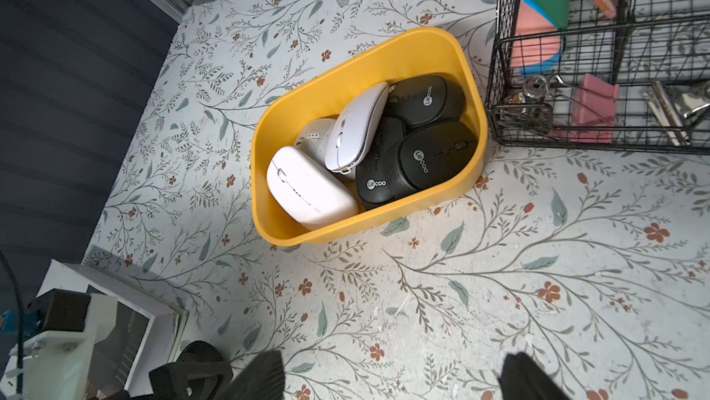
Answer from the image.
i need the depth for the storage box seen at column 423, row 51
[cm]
~33.4 centimetres.

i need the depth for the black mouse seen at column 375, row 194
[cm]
~31.7 centimetres.

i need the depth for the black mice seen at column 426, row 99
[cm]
~32.9 centimetres.

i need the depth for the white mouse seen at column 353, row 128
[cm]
~30.9 centimetres.

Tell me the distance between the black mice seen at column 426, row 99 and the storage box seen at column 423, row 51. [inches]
~1.9 inches.

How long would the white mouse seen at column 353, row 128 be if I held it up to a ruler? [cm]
~9.4 centimetres.

